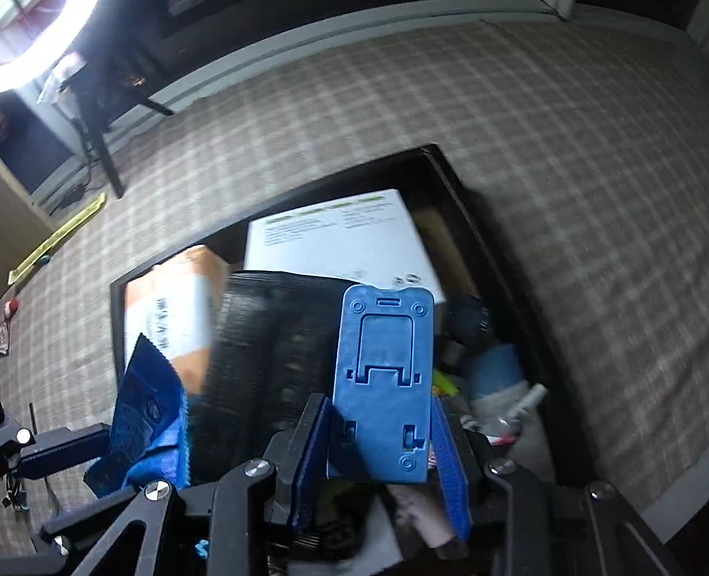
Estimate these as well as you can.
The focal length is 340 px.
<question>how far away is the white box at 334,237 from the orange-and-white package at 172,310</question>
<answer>12.2 centimeters.</answer>
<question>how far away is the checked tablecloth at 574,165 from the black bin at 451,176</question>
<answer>16.1 centimeters.</answer>
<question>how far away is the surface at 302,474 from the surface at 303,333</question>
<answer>10.8 centimeters.</answer>
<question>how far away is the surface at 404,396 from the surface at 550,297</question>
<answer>19.9 centimeters.</answer>
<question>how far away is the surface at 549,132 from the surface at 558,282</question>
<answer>18.5 centimeters.</answer>
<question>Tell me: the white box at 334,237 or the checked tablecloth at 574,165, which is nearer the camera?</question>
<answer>The white box.</answer>
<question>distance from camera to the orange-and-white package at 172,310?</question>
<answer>20.8 centimeters.</answer>
